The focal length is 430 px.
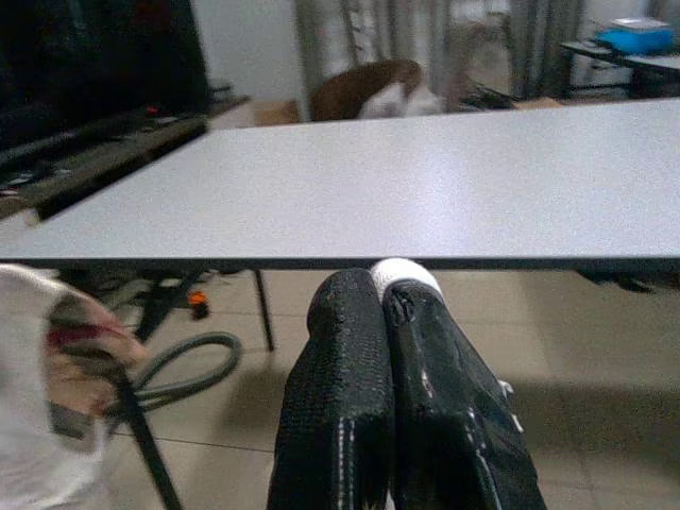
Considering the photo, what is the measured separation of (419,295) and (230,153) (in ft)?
2.81

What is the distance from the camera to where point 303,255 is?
449mm

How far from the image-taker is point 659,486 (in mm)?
833

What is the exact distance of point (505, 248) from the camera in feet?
1.37

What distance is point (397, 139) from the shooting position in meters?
0.84

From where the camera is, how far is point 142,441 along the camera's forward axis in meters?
0.76

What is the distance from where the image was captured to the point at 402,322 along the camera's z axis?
0.07 meters

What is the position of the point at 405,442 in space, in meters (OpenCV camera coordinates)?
(0.009, 0.026, 0.060)

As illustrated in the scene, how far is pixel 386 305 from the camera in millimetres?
81

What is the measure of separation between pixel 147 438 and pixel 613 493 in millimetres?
885

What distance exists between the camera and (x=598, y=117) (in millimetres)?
849

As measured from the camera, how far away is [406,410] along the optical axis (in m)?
0.06

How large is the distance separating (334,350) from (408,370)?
0.037 ft

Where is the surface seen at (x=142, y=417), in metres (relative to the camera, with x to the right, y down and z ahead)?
(-0.349, 0.282, 0.744)

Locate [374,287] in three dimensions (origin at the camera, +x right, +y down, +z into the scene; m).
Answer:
(0.006, 0.007, 0.087)
